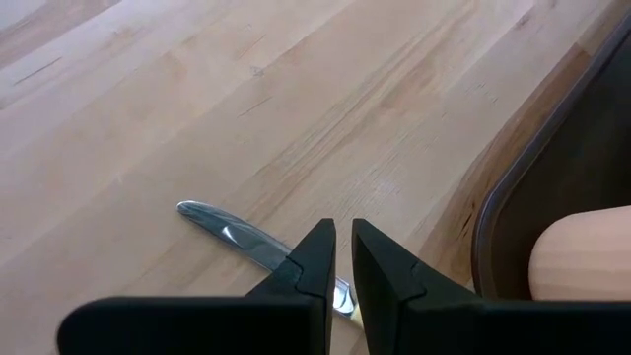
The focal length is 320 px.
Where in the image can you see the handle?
(358, 316)

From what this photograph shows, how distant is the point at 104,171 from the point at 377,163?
15.2 cm

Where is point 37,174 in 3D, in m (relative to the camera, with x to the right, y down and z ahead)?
(-0.143, -0.003, 0.162)

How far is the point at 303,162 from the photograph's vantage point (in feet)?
0.614

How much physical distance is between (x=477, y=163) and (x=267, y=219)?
139 millimetres

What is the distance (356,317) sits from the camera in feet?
0.549

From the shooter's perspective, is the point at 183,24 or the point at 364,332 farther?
the point at 183,24

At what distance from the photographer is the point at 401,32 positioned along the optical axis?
0.222 m

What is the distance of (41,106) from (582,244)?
29.1cm

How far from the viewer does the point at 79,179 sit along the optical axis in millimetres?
165

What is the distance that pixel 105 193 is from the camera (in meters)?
0.165

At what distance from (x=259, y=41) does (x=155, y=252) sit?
139mm

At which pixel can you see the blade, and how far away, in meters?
(222, 227), 0.170 meters

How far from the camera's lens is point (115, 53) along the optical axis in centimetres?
18.4

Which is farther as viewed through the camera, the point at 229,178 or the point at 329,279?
the point at 229,178

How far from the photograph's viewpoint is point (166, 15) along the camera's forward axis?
0.195 metres

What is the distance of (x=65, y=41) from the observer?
181mm

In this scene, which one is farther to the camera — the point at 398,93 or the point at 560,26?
the point at 560,26

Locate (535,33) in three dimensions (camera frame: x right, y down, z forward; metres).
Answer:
(0.169, -0.114, 0.244)
